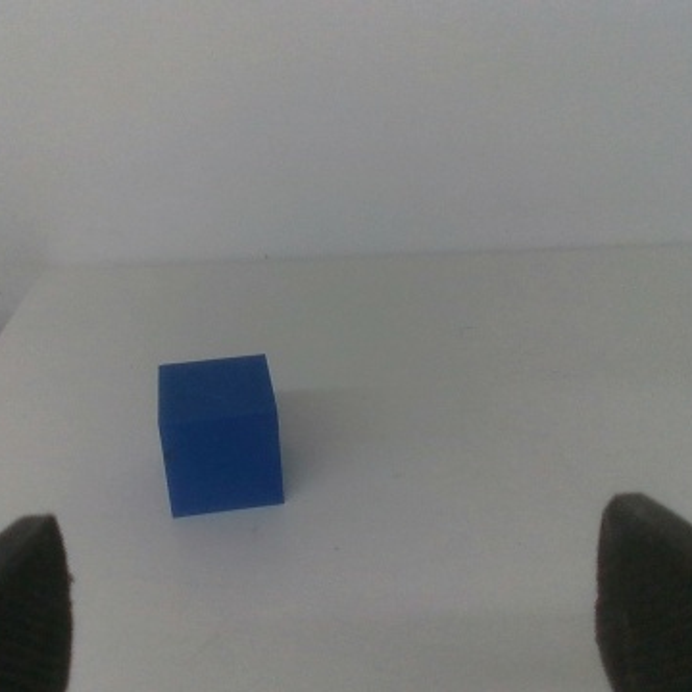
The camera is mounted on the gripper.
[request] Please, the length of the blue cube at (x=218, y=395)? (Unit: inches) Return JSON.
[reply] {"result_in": 2.7}
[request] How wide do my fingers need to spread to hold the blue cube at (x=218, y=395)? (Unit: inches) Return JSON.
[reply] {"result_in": 1.9}
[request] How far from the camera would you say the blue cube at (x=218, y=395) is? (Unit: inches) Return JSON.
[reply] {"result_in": 14.6}
